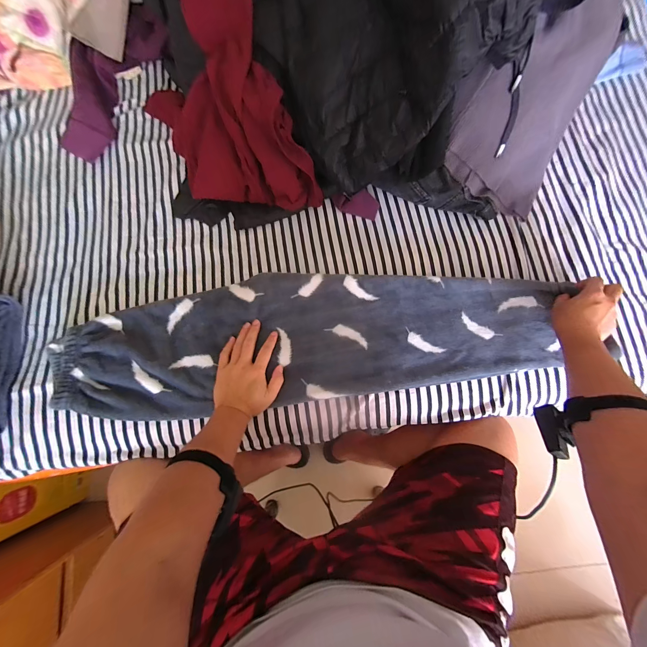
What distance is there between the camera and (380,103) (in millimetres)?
442

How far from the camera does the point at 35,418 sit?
48.7cm

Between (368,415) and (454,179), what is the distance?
0.477 m

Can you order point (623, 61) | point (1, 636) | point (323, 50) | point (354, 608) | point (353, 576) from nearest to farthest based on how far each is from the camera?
point (354, 608) < point (353, 576) < point (323, 50) < point (1, 636) < point (623, 61)

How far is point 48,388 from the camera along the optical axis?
1.641 feet

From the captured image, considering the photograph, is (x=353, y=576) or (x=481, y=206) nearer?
(x=353, y=576)

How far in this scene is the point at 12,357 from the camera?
0.516 m

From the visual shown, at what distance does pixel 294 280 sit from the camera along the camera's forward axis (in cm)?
52.3

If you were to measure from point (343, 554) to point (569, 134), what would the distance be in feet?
3.095

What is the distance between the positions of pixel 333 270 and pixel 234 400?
0.311 meters

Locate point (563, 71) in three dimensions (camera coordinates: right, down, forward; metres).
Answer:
(0.396, -0.416, 0.458)

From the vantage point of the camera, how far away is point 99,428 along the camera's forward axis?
493 millimetres

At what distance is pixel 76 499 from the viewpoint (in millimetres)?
815

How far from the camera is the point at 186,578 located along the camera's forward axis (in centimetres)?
25.0

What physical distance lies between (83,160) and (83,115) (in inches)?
3.93

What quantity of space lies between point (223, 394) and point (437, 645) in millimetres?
403

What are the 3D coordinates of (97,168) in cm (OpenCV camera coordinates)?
(-52.1, -35.7, 63.8)

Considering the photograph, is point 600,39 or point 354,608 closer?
point 354,608

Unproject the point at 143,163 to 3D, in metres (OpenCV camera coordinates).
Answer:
(-0.416, -0.369, 0.640)

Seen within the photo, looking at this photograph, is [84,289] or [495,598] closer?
[495,598]

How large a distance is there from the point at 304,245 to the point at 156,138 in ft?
1.450

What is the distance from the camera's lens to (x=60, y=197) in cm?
61.9

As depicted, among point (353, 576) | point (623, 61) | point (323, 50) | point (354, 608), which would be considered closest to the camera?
point (354, 608)
